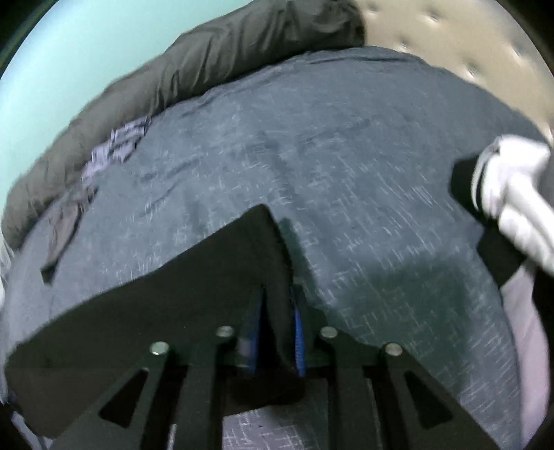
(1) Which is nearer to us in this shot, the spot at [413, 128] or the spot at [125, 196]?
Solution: the spot at [413, 128]
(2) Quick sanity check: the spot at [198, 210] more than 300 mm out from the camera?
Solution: no
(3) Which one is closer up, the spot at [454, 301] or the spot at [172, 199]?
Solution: the spot at [454, 301]
